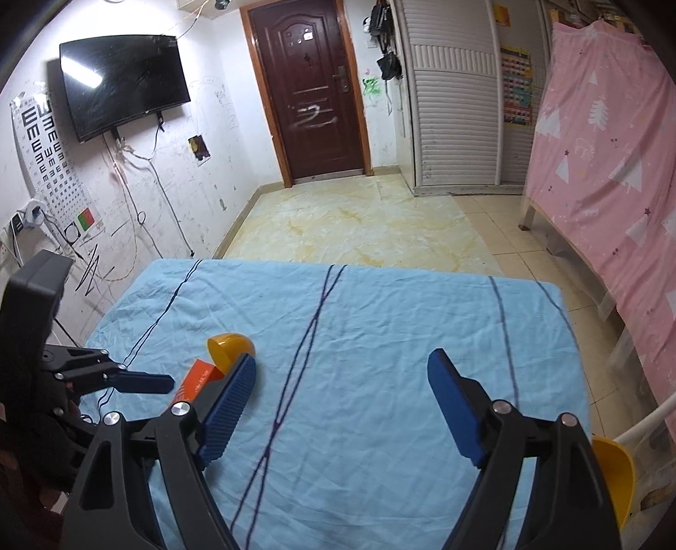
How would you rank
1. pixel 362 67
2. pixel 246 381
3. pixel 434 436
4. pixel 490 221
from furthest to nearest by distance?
pixel 362 67 > pixel 490 221 > pixel 434 436 > pixel 246 381

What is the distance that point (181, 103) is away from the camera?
3.755 ft

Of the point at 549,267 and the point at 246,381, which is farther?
the point at 549,267

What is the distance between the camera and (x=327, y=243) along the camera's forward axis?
1692 mm

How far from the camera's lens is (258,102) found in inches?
78.63

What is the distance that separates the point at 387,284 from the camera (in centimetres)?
24.8

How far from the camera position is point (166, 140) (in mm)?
1148

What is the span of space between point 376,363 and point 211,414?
5.56 inches

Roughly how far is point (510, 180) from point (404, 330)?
2.375 meters

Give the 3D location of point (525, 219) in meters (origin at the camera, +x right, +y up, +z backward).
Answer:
(1.278, 0.395, -1.436)

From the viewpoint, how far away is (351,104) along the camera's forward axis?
6.759 ft

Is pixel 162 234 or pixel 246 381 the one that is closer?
pixel 246 381

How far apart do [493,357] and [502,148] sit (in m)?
2.195

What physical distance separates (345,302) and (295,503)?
175 mm

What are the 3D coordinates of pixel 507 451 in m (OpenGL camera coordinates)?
(0.047, -0.047, -0.048)

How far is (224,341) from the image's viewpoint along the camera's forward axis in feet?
0.597

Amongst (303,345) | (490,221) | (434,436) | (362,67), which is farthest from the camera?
(362,67)

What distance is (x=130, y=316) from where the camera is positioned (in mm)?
278

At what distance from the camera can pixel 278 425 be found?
0.161 meters

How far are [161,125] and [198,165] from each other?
44.9 cm

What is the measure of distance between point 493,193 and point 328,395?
2322mm

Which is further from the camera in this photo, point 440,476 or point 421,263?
point 421,263

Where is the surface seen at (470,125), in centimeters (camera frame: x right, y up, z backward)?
(99.5, 114.7, -156.7)
